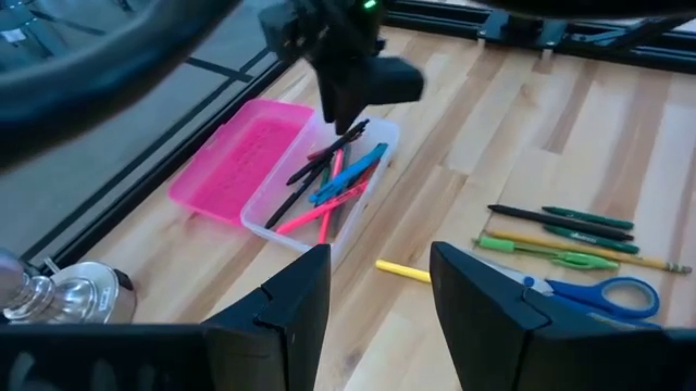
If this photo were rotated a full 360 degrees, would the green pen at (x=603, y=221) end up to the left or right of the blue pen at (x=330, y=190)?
right
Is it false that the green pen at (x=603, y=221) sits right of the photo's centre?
no
